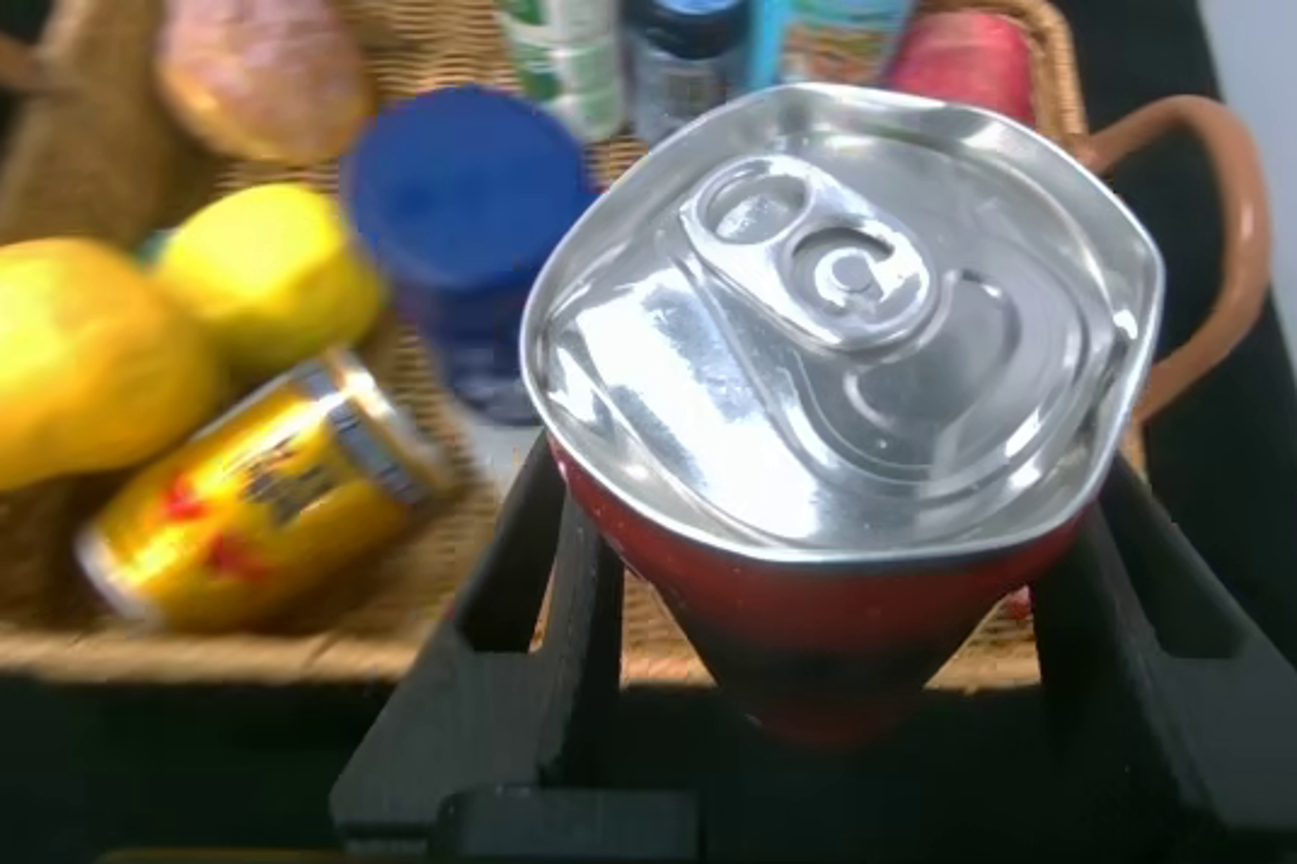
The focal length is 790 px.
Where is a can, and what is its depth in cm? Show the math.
Pixel: (298, 482)
Endpoints: (208, 430), (313, 587)
Apparent size = sqrt((313 - 208)^2 + (587 - 430)^2) = 189 px
True size: about 5.9 cm
Depth = focal length * true size / apparent size = 790 * 5.9 / 189 = 24.7 cm
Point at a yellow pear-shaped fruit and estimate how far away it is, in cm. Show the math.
Pixel: (105, 373)
Endpoints: (107, 248), (107, 468)
Apparent size = 468 - 248 = 220 px
True size: about 6.7 cm
Depth = focal length * true size / apparent size = 790 * 6.7 / 220 = 24.1 cm
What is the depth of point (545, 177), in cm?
16.0
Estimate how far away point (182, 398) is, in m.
0.245
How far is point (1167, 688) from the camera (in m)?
0.083
